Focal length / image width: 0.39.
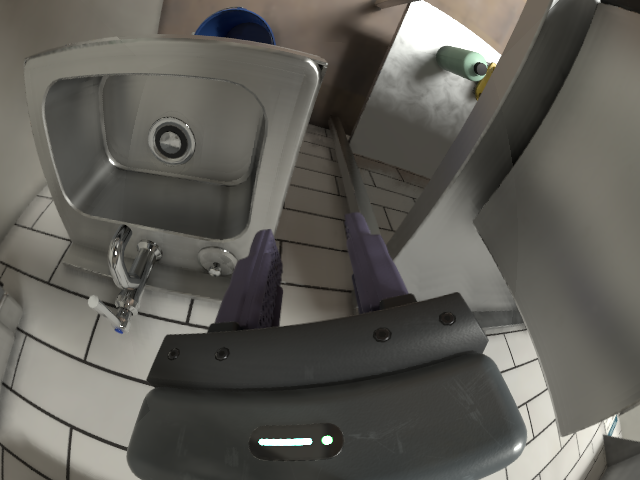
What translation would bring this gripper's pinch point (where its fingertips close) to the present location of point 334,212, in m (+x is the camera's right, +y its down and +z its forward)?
(0.042, -0.072, 0.495)

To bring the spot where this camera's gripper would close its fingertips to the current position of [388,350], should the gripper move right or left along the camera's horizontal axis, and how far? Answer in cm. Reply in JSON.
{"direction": "right", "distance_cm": 2.1}

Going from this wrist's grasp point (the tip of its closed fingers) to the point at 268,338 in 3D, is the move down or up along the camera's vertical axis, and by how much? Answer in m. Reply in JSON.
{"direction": "down", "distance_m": 0.026}

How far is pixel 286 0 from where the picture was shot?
64.8 cm

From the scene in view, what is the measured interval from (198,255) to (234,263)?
58 mm

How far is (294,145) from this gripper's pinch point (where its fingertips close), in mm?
137

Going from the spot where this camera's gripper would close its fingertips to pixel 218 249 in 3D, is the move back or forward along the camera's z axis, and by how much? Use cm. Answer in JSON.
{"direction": "forward", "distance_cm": 19.4}

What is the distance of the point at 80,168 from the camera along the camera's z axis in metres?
0.27

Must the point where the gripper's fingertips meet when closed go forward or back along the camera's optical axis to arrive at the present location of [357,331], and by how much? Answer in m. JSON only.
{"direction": "back", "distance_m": 0.092}

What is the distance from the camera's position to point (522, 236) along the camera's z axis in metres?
0.20

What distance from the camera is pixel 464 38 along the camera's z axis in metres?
0.54

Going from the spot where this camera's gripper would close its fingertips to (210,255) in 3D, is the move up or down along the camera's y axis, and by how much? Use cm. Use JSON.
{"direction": "down", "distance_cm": 2.3}

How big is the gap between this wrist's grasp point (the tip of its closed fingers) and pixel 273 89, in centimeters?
15.4

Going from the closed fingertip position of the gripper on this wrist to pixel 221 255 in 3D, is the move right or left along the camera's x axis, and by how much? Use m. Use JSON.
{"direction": "left", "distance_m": 0.141}

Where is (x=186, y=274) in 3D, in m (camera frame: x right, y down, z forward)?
(-0.224, 0.058, 0.380)

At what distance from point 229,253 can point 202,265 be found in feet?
0.19

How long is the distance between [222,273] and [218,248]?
0.06m

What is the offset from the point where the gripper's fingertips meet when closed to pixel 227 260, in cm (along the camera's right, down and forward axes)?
(-13.5, 3.0, 20.9)

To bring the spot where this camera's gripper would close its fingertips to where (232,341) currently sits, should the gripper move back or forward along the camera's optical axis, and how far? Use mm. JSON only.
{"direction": "back", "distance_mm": 89}

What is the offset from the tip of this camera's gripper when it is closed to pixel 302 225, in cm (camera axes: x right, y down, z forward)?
(-3.5, -3.4, 42.3)
